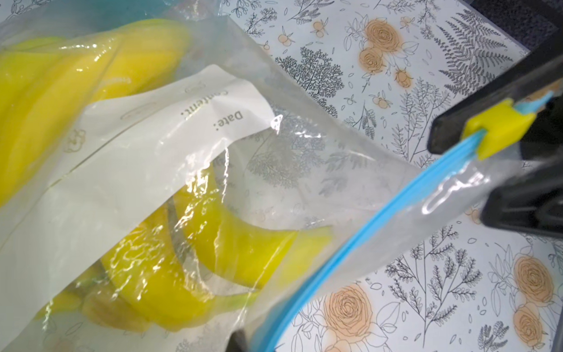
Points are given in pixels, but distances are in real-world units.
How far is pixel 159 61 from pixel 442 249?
0.27 m

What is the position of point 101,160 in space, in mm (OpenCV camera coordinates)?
(-82, -7, 127)

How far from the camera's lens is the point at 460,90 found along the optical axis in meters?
0.36

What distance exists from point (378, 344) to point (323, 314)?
0.05 meters

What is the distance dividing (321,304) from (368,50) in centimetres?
25.5

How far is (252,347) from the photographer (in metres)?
0.08

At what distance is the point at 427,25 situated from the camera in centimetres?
38.7

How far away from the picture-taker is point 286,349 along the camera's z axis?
0.712 ft

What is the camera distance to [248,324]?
3.59 inches

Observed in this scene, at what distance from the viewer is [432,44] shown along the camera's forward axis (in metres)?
0.38

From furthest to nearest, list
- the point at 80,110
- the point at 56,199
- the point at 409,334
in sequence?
the point at 409,334 → the point at 80,110 → the point at 56,199

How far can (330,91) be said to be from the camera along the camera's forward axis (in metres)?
0.31

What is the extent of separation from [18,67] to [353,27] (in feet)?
1.04

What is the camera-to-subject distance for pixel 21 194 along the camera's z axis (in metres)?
0.13

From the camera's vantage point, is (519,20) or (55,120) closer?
(55,120)

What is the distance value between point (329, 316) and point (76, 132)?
0.671ft

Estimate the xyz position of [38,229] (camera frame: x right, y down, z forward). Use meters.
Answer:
(-0.109, 0.023, 0.123)

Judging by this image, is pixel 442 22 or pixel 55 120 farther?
pixel 442 22

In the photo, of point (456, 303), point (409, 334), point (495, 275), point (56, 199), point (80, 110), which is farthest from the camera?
point (495, 275)

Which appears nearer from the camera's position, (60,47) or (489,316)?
(60,47)

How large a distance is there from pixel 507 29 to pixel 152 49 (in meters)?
0.53

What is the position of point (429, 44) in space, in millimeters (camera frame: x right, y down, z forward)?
(168, -143, 374)

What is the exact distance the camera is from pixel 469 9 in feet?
1.38
